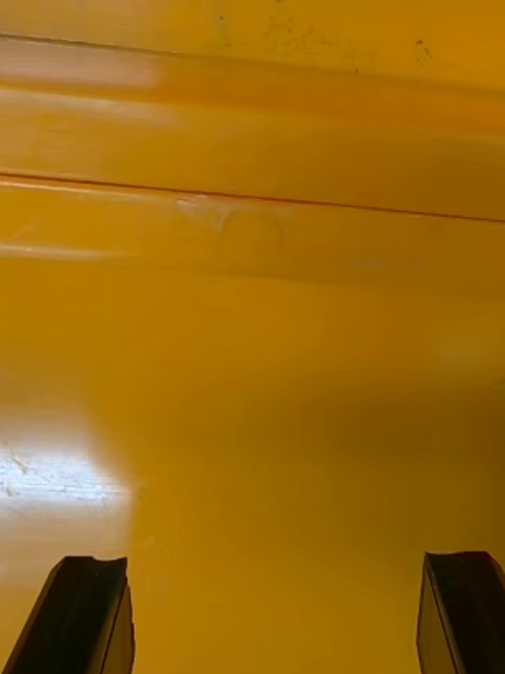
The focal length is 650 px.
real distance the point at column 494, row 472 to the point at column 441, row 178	13.9 centimeters
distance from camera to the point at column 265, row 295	18.9 centimeters
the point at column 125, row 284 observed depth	18.7 centimeters
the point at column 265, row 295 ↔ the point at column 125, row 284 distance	4.0 centimeters
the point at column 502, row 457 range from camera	21.7 centimeters
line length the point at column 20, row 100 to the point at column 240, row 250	4.4 centimeters
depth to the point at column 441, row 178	11.2 centimeters
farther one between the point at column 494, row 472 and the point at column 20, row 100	the point at column 494, row 472
